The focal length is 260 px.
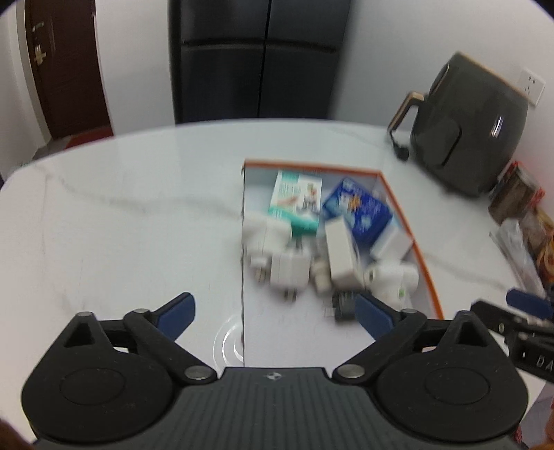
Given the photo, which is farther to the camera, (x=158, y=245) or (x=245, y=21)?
(x=245, y=21)

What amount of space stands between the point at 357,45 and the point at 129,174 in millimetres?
1253

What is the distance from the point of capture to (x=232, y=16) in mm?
832

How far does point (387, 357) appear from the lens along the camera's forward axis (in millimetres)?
64

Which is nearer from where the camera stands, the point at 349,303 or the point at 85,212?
the point at 349,303

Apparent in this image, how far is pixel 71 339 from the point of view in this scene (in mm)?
65

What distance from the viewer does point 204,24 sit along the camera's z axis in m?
0.831

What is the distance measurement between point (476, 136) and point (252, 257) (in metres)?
0.487

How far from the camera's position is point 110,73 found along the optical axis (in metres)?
0.847

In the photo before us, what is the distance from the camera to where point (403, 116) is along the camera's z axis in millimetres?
510

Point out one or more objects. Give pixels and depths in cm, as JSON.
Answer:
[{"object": "blue carton", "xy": [360, 208], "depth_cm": 32.1}, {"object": "dark grey air fryer", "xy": [467, 132], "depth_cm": 37.7}, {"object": "orange-rimmed shallow box", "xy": [294, 334], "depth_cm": 27.0}, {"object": "teal-and-white carton", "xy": [298, 197], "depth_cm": 35.3}, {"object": "white box", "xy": [341, 254], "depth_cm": 27.2}]

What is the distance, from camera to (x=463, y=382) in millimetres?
46

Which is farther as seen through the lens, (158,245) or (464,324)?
(158,245)

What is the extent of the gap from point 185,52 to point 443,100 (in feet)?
3.566

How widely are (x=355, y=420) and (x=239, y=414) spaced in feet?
0.081

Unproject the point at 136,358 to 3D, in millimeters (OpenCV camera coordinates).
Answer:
(-40, 34, 60)

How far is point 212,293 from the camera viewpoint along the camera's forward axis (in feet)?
0.957

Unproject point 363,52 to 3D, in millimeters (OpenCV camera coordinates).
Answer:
(430, -920, 992)
